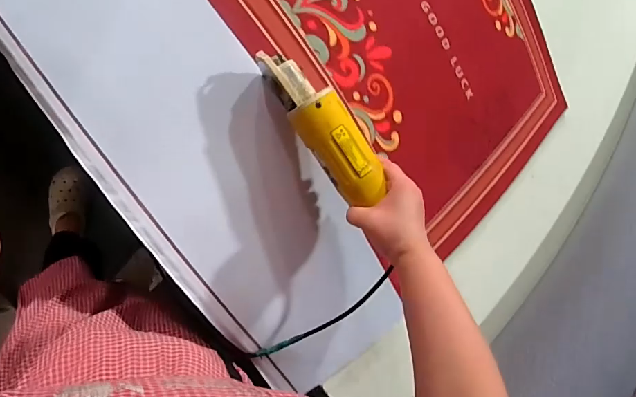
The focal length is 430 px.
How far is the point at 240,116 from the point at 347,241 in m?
0.22

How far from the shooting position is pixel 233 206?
19.77 inches

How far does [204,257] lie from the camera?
1.637ft

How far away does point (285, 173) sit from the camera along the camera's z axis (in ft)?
1.72

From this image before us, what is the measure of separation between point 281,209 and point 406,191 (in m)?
0.16

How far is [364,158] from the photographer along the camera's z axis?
1.493 feet

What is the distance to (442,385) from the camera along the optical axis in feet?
1.17

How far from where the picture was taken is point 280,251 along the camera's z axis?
539mm

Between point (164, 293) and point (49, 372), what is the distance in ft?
1.34

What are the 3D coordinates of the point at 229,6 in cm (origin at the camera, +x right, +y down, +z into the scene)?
(-9.5, -23.0, 46.6)

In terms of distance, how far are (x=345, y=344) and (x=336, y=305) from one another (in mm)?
83

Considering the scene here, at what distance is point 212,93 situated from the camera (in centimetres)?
47.7

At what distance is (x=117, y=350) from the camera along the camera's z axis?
412mm

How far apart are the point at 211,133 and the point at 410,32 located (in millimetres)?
334

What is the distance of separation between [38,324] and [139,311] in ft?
0.52

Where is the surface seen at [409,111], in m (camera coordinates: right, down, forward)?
(0.137, -0.124, 0.608)

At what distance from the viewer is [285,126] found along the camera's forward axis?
0.51m

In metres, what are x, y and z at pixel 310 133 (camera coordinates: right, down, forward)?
(-0.007, -0.068, 0.452)
